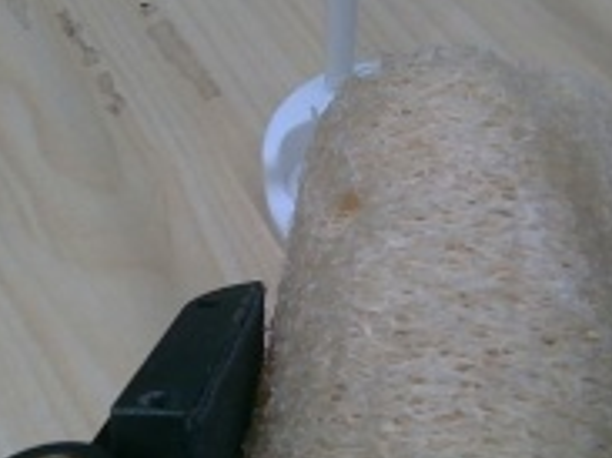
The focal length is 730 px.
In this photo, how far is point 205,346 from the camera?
79 millimetres

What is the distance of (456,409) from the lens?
2.48 inches

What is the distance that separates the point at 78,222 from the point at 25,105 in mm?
48

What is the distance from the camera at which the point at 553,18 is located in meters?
0.246

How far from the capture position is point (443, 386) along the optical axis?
0.212 ft

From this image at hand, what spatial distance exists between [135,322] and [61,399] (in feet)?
0.077

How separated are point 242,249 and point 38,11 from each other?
0.116 metres

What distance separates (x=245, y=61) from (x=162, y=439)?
178mm

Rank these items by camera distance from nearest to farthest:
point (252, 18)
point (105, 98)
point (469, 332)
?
1. point (469, 332)
2. point (105, 98)
3. point (252, 18)

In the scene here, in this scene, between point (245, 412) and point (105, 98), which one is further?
point (105, 98)

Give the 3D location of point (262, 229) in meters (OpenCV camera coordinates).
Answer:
(-0.011, 0.000, 0.190)

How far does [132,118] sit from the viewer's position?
21.4 cm

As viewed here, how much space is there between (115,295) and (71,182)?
3.9 cm

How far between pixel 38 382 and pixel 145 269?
0.119 feet

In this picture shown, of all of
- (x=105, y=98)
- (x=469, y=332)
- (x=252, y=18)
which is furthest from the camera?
(x=252, y=18)

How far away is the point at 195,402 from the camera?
0.068 meters

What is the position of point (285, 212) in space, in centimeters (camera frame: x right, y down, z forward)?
(-0.5, -0.4, 18.7)

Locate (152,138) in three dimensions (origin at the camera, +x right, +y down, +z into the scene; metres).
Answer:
(-0.042, -0.025, 0.210)

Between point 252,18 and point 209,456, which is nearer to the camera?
point 209,456

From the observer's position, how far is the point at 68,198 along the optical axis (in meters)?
0.197

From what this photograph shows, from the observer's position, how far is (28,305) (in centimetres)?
17.7

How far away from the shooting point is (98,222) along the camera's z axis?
19.2cm

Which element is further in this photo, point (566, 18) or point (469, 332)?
point (566, 18)
